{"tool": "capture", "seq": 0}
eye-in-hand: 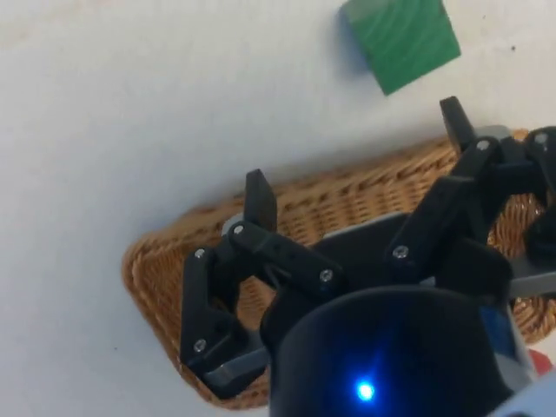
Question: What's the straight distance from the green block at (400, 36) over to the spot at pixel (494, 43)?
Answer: About 9.5 centimetres.

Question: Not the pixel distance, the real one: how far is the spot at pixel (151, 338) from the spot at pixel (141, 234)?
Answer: About 11.4 centimetres.

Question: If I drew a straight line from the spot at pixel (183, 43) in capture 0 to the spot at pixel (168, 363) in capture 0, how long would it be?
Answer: About 29.9 centimetres.

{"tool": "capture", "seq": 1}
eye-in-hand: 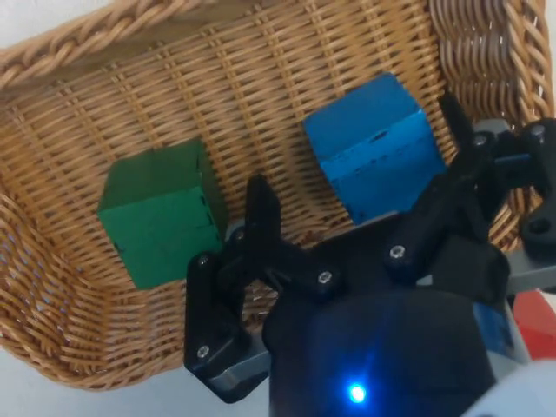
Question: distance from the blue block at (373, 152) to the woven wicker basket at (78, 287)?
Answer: About 19.8 centimetres.

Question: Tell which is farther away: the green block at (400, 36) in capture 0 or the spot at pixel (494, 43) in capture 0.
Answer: The spot at pixel (494, 43) in capture 0.

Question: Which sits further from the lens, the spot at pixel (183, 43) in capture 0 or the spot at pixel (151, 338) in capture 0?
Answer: The spot at pixel (151, 338) in capture 0.

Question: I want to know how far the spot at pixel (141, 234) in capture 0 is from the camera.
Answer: About 42.2 centimetres.

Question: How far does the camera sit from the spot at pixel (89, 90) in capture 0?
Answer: About 35.8 centimetres.

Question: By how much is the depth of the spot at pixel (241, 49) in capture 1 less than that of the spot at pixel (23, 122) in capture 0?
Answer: 10.6 centimetres.

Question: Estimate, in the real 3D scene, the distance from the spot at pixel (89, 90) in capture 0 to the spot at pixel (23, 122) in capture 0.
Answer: About 5.3 centimetres.

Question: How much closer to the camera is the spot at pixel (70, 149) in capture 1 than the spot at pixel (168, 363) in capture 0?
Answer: 22.1 centimetres.

